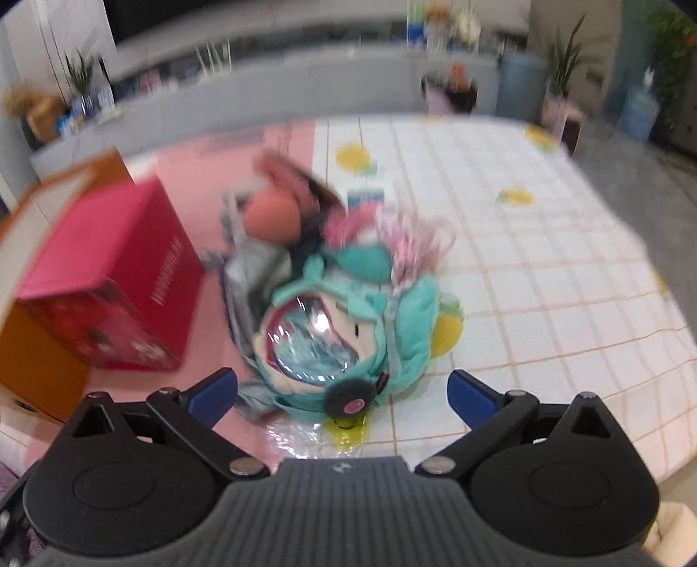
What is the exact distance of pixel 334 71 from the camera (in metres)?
1.304

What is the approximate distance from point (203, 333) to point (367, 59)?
1.519 meters

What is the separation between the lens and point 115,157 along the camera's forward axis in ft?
0.965

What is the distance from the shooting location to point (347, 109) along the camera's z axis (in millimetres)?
1470

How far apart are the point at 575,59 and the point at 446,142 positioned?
1730 mm

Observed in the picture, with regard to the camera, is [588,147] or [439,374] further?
[588,147]

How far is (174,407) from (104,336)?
20.3 cm

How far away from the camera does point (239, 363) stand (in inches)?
10.29

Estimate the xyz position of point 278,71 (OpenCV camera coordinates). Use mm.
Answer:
(-313, -1070, 1292)

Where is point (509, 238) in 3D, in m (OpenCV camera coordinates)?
(0.174, -0.058, 0.307)

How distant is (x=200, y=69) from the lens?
1.396 metres

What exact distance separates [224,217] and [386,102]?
1452mm

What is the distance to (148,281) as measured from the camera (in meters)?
0.215

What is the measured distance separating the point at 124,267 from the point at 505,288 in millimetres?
308

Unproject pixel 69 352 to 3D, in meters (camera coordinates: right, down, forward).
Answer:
(-0.273, 0.058, 0.238)

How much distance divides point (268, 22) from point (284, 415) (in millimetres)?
1856

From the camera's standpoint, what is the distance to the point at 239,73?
1.294 meters

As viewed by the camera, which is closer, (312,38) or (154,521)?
(154,521)

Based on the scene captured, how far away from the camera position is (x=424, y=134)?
1.475 feet

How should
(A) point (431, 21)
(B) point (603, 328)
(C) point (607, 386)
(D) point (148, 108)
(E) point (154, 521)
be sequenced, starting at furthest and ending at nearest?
(D) point (148, 108)
(A) point (431, 21)
(B) point (603, 328)
(C) point (607, 386)
(E) point (154, 521)

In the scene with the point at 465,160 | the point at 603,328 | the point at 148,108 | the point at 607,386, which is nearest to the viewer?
the point at 607,386

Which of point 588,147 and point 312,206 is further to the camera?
point 588,147

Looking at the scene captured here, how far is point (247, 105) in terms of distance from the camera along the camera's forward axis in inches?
55.84
